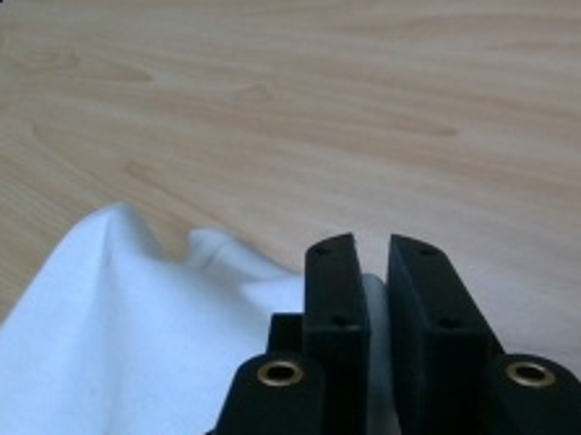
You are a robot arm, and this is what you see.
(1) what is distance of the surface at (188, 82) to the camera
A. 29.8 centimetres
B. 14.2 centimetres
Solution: A.
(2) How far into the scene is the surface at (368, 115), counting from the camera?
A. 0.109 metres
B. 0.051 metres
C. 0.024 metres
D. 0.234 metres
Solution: D.
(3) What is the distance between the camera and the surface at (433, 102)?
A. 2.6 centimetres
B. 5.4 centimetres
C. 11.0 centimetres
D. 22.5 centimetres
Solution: D.
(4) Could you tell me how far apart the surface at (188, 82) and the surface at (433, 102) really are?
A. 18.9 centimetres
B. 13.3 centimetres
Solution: B.
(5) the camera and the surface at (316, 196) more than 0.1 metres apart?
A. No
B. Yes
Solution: B.
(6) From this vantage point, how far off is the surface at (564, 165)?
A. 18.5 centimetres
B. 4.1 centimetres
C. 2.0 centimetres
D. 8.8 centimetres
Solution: A.
